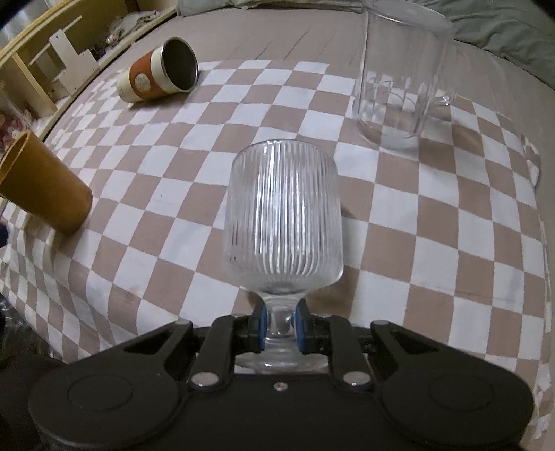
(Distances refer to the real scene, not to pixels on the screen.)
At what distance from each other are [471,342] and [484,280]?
5.0cm

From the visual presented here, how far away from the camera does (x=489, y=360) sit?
0.132 m

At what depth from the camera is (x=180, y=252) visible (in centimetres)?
19.4

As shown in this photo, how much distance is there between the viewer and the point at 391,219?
0.607ft

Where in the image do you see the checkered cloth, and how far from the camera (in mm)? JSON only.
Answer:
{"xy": [173, 194], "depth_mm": 217}

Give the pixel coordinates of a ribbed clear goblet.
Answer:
[283, 221]

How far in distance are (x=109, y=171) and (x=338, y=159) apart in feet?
0.830

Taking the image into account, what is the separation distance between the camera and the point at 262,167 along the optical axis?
13.1 centimetres

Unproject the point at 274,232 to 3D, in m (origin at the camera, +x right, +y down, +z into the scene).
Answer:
(-0.005, -0.004, 0.120)

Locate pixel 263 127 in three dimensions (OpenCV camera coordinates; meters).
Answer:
(-0.022, -0.112, 0.235)

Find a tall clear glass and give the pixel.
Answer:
(402,76)

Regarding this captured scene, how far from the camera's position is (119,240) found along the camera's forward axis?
0.206 metres

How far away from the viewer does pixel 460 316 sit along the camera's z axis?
151 mm

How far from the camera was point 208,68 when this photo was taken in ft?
0.975

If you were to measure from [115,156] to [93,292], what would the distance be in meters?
0.165

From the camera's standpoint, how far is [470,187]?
187 millimetres

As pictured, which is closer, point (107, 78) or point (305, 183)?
point (305, 183)

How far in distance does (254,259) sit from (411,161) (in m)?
0.171

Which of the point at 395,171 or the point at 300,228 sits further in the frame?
the point at 395,171

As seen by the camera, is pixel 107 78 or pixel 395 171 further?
pixel 107 78
